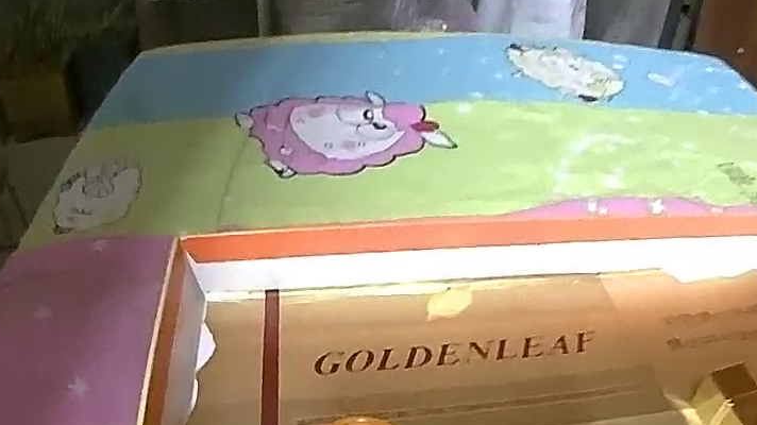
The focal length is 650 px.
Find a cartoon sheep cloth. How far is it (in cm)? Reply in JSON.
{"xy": [333, 134], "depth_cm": 39.0}
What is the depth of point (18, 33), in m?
1.52
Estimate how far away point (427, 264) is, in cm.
27.9
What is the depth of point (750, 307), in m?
0.28
